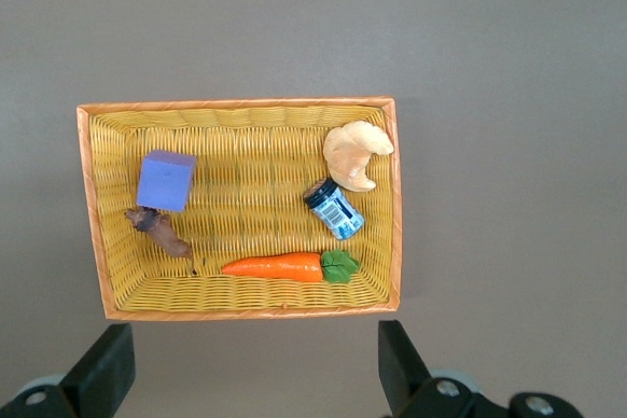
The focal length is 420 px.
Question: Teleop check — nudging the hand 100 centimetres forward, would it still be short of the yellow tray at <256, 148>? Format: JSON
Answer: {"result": false}

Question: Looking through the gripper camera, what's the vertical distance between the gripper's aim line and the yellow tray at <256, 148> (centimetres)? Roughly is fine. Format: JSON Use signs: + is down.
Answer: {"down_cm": -5}

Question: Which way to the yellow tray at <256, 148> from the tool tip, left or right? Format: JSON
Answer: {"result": "left"}

